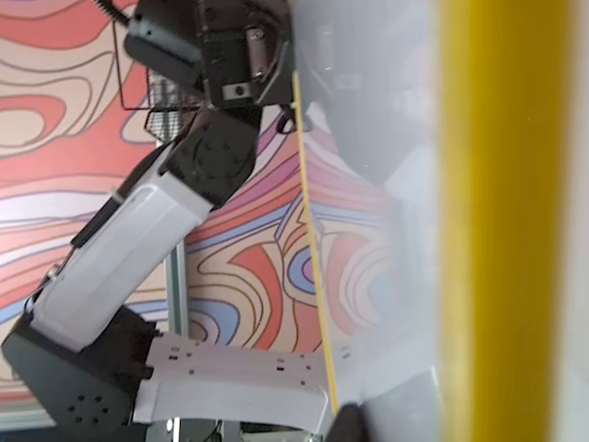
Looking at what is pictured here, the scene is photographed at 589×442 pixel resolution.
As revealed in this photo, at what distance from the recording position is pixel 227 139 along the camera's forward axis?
0.46 metres

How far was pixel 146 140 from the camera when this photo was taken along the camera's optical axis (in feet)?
2.73

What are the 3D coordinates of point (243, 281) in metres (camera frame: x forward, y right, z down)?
(0.957, -0.071, 0.083)

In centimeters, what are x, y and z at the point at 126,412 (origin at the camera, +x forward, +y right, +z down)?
(56.5, -13.7, 15.0)

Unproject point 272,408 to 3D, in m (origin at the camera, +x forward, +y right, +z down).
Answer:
(0.594, -0.013, 0.164)

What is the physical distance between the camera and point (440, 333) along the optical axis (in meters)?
0.06

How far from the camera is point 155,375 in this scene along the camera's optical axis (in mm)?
576

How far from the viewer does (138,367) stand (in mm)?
572

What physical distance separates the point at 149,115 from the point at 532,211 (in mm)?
745

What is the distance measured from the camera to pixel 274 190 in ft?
2.91

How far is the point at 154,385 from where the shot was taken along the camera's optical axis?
0.57 metres

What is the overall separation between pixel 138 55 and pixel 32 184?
1.584 feet

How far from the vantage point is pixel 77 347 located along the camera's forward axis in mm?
548

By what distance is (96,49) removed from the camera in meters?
0.78
